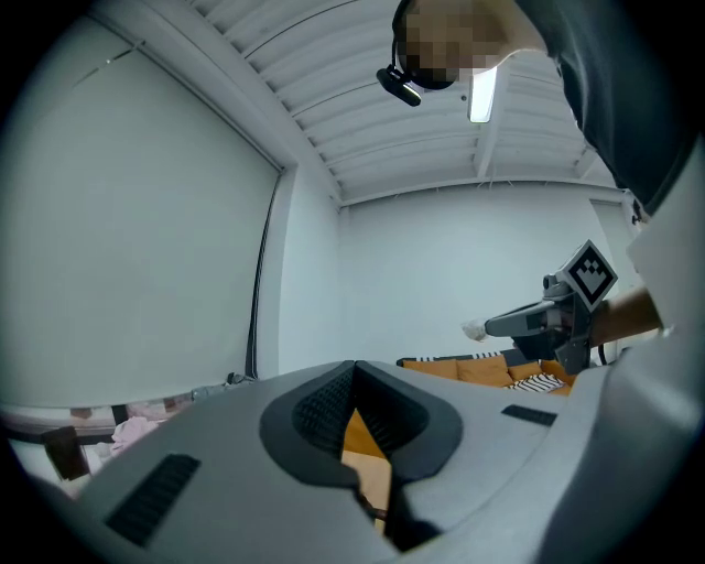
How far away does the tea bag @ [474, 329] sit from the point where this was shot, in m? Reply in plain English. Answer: The tea bag @ [474, 329] sits about 0.21 m away.
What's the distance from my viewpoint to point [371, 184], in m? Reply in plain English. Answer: About 2.04 m.
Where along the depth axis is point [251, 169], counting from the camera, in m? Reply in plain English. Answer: Roughly 1.18 m.
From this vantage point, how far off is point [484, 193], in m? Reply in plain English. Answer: 1.58 m from the camera.
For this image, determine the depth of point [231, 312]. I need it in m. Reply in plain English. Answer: Close to 1.02 m.
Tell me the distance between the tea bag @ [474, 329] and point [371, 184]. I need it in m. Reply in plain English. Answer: Looks like 2.30 m.
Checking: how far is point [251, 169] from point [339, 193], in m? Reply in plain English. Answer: Just about 1.20 m.
